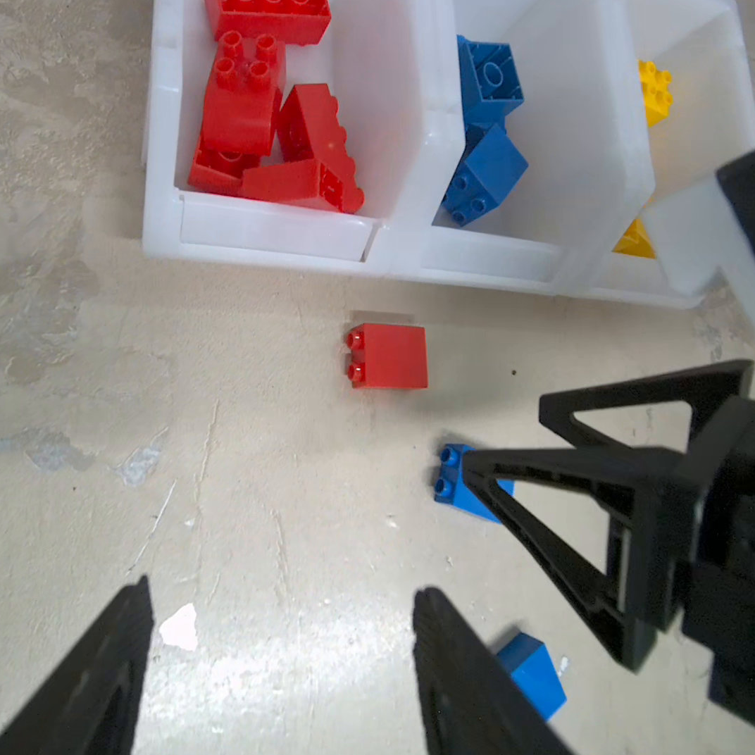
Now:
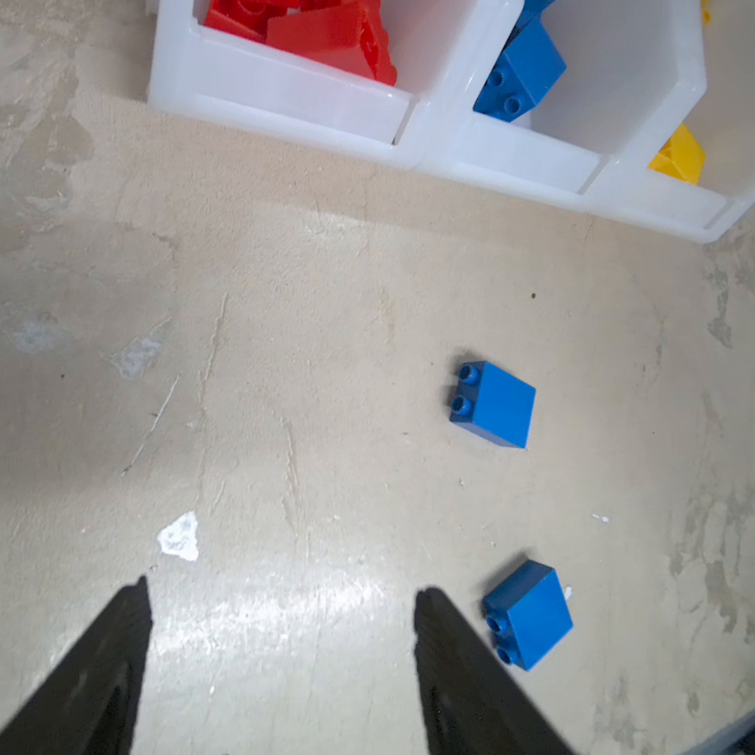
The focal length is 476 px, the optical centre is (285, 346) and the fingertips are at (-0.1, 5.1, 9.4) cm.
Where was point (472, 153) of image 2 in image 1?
[436, 260]
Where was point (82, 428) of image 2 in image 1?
[92, 534]
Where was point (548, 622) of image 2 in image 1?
[540, 697]
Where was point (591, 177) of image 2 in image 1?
[556, 267]
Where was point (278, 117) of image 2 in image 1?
[255, 252]
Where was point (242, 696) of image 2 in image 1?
out of view
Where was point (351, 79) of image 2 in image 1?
[318, 214]
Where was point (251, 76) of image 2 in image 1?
[228, 223]
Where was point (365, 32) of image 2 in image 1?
[326, 178]
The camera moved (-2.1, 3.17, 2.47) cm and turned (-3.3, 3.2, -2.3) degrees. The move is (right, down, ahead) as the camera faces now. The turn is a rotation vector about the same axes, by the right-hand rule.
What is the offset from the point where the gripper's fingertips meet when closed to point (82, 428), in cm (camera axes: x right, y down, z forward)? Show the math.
In image 1: (92, 534)
Lens distortion: small, but non-square pixels can throw off triangulation
Depth ≈ 18.0 cm
Right of the camera ≈ -7.7 cm
Down from the camera ≈ 2.9 cm
Offset = (right, down, depth) − fingertips = (-7.7, 2.9, 18.0) − (-0.1, 5.1, 9.4) = (-7.6, -2.2, 8.6) cm
Between the fingers? no
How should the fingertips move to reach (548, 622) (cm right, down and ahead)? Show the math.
In image 1: (540, 697)
Lens distortion: small
Corrected for the turn = (540, 697) rotated by (3.3, -3.2, 2.3) degrees = (485, 657)
Parallax in x = 485 − 548 = -63 px
Pixels from centre = 485 − 285 = 200 px
Depth = (focal length × move right − pixels from centre × move ahead) / parallax = (476 × (-2.1) − 200 × 2.47) / (-63) = (-999.6 − 494) / (-63) = -1493.6 / (-63) = 23.7 cm
Right of the camera ≈ 13.2 cm
Down from the camera ≈ 12.9 cm
Offset = (right, down, depth) − fingertips = (13.2, 12.9, 23.7) − (-0.1, 5.1, 9.4) = (13.3, 7.8, 14.3) cm
Between the fingers? no
